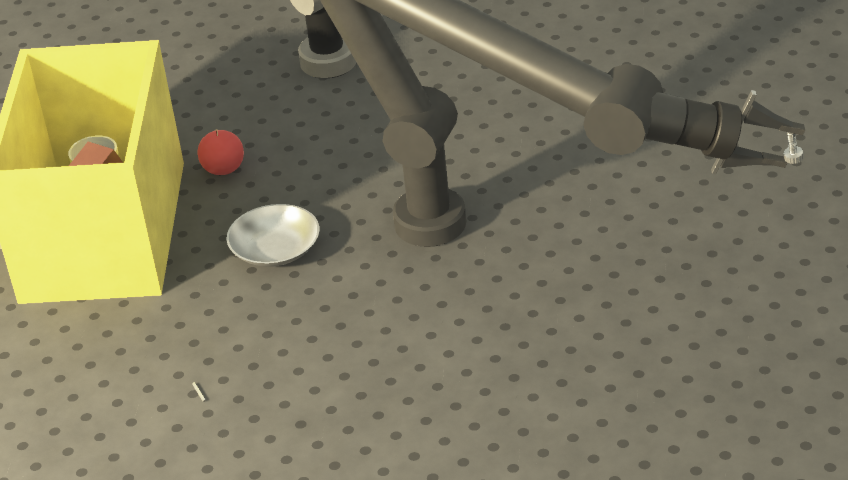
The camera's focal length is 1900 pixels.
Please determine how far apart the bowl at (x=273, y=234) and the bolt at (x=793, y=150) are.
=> 0.75 m
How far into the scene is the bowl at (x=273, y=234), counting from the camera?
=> 2.68 m
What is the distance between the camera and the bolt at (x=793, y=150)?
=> 2.36 m
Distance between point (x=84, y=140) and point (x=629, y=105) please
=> 0.89 m
